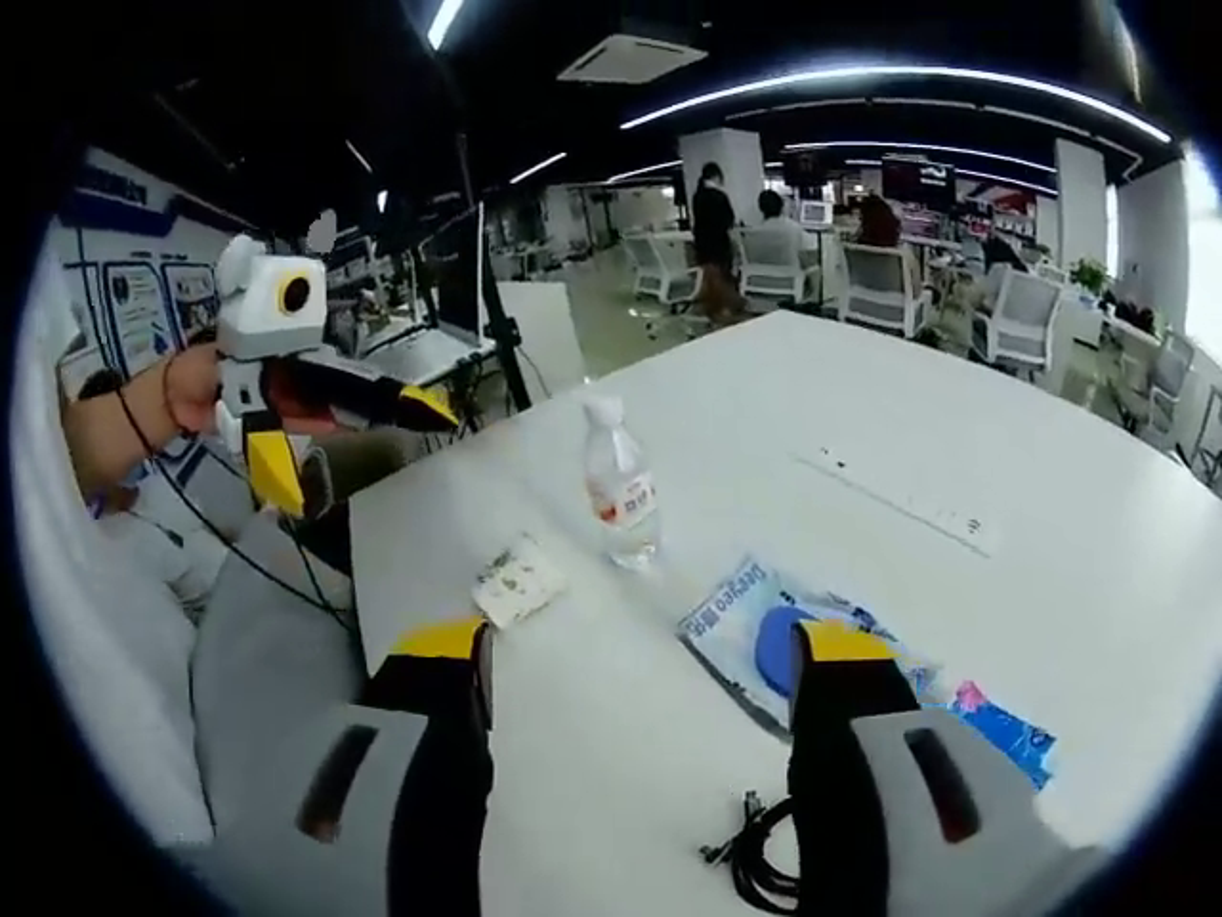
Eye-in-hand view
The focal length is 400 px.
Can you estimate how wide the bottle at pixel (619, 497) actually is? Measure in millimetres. 56mm
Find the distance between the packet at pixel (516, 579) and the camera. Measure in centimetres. 33.1cm
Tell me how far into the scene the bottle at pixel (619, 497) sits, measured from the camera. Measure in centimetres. 34.0cm
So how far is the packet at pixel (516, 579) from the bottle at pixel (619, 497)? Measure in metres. 0.118m
